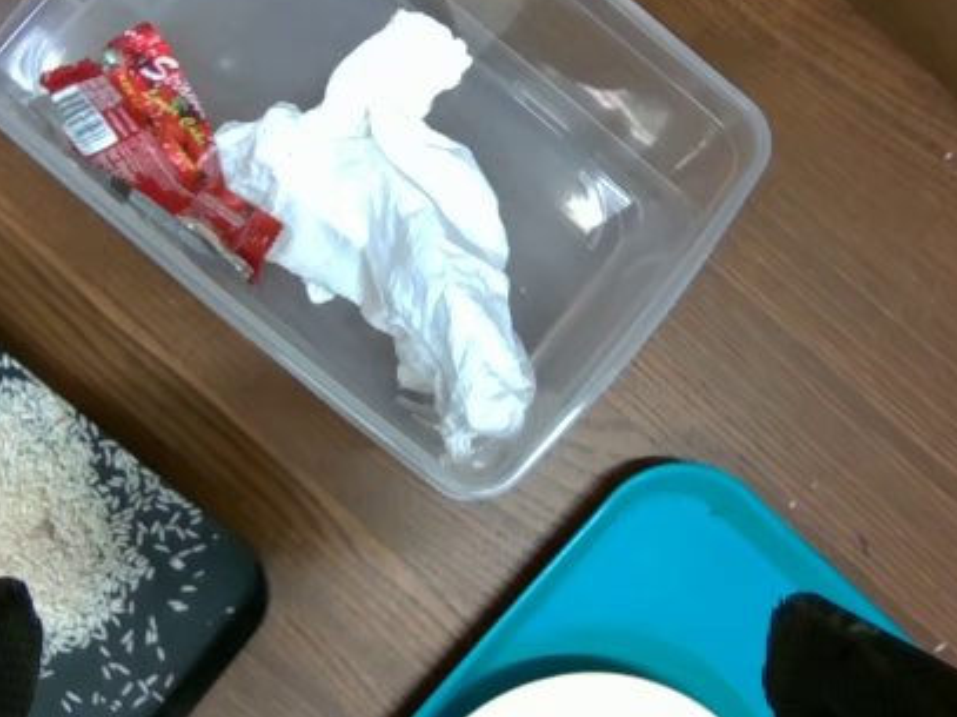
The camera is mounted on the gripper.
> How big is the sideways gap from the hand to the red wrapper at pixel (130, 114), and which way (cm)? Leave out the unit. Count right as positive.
-12.7
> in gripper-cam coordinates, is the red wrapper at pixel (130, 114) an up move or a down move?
up
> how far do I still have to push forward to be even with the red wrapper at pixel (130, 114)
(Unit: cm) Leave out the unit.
29.0
